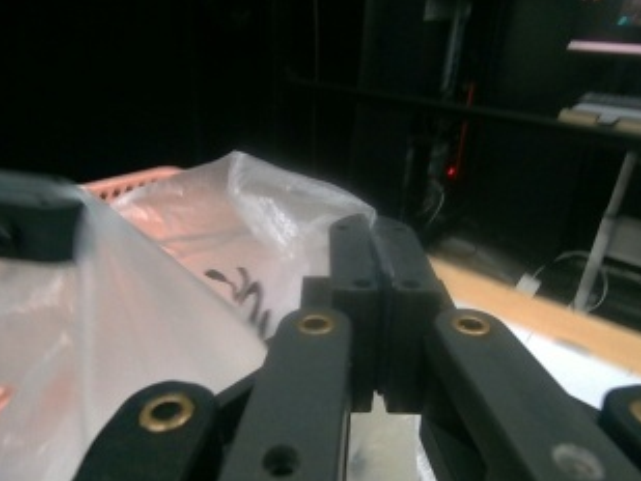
Which has the lower depth value, the point at (569, 137) or the point at (540, 245)?

the point at (569, 137)

Let me know the depth of the point at (575, 249).

1.59 meters

I want to know how far the point at (351, 61) is from the point at (129, 98).

0.67 meters

What distance separates the point at (140, 104) from the point at (575, 249)?

1.51 meters

Tell me which of the point at (351, 61) and the point at (129, 98) sits nearer to the lens.

the point at (129, 98)

